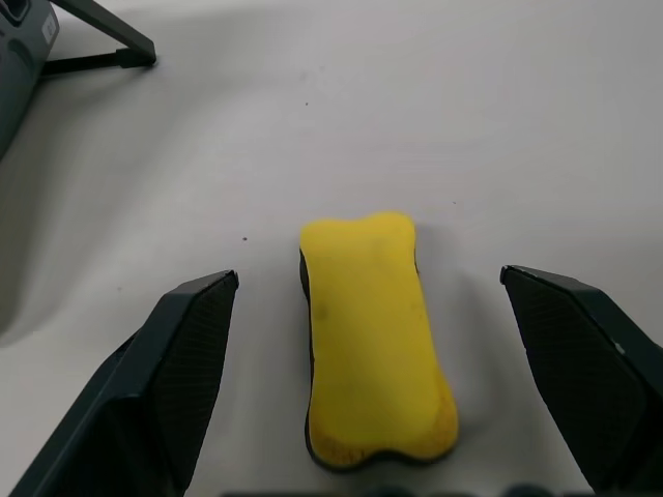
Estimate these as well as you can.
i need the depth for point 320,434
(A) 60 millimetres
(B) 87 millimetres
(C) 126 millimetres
B
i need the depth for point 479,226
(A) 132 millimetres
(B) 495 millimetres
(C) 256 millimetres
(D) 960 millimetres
A
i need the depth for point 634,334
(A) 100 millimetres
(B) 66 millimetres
B
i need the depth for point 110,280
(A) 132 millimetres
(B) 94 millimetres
A
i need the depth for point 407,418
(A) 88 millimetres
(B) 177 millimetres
A
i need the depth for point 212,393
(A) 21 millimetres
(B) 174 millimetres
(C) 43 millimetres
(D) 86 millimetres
D
